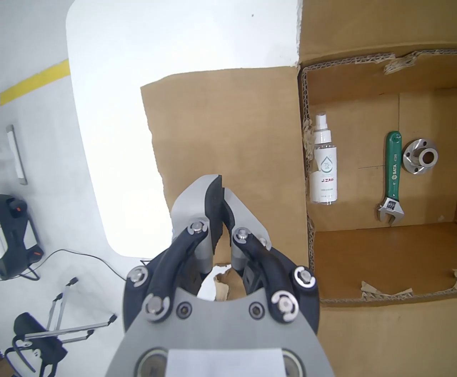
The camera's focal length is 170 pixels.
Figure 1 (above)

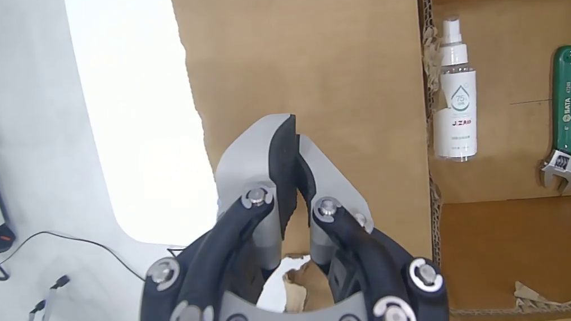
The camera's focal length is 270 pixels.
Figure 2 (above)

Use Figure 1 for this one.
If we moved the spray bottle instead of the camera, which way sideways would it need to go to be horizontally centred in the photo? left
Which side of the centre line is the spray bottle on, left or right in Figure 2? right
